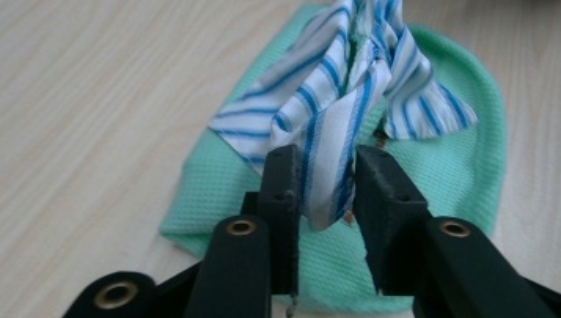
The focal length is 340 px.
depth of point (267, 81) Answer: Estimated at 15.0 cm.
What's the depth of point (107, 144) in this frame? Answer: Around 18.7 cm.
Distance of point (154, 254) from the lens? Answer: Roughly 15.7 cm from the viewpoint.
Verify: point (448, 312) has smaller depth from the camera than point (164, 218). Return a boolean. Answer: true
